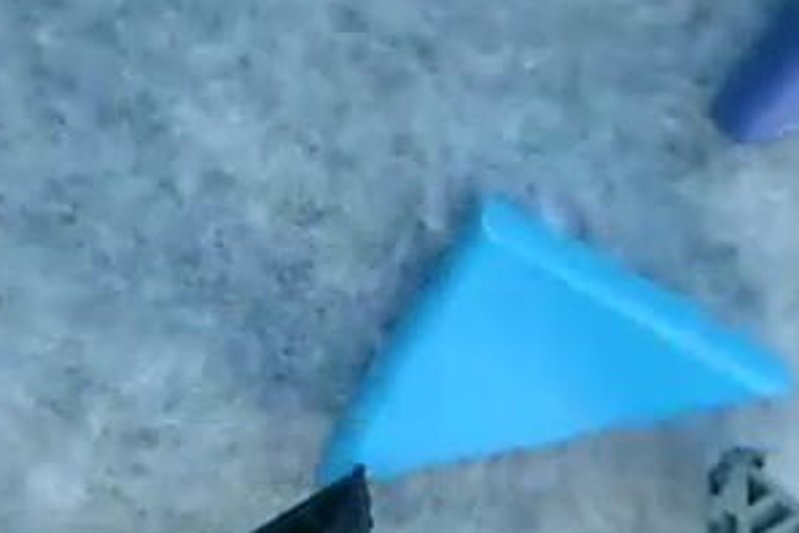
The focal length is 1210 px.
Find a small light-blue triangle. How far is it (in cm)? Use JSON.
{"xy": [539, 351], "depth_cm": 11.3}
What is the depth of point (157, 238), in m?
0.118
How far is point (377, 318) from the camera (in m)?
0.121
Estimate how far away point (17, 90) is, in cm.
11.1
